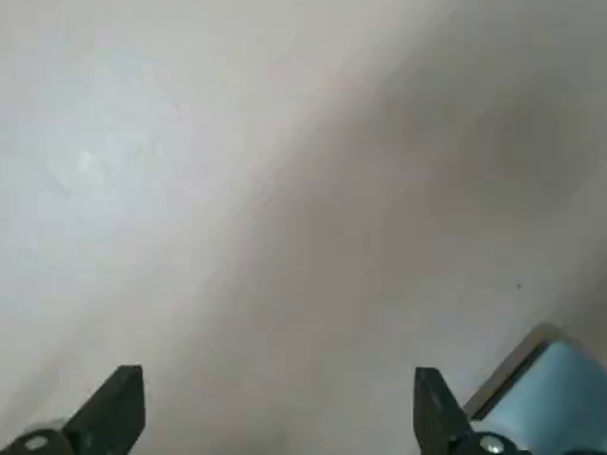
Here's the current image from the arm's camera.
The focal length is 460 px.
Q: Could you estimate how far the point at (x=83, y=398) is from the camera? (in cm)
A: About 37.5 cm.
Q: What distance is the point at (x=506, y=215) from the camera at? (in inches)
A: The depth is 14.0 in.
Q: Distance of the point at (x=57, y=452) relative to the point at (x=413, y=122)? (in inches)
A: That's roughly 11.8 in.
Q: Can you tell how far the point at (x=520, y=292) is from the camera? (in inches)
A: 14.6 in or so.
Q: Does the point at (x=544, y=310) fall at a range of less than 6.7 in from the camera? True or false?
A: false
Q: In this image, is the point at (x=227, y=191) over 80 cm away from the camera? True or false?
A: false
